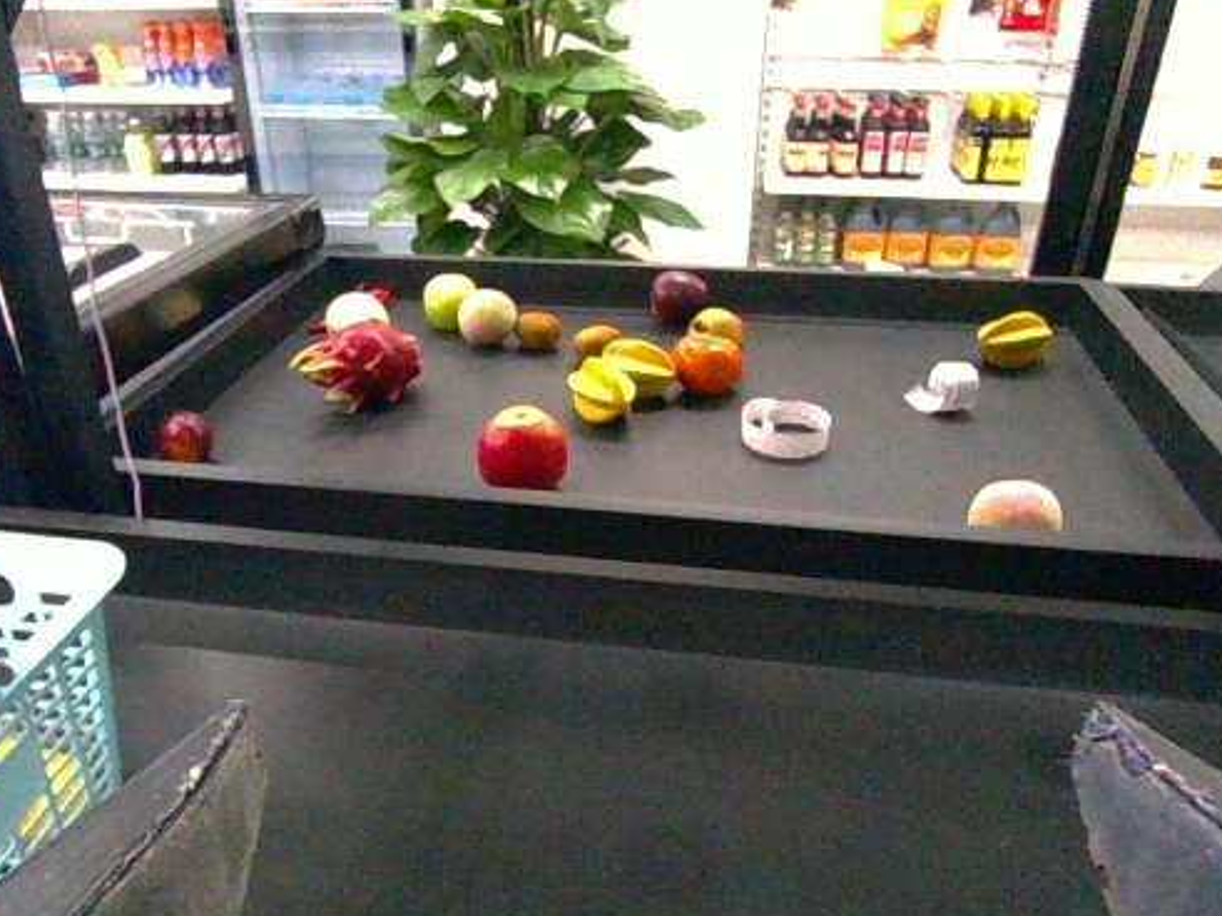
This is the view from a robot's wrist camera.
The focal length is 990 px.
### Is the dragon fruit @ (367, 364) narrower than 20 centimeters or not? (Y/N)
Y

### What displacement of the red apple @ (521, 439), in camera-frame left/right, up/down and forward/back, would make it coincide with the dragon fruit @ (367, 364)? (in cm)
18.9 centimeters left, 9.9 centimeters up, 16.3 centimeters forward

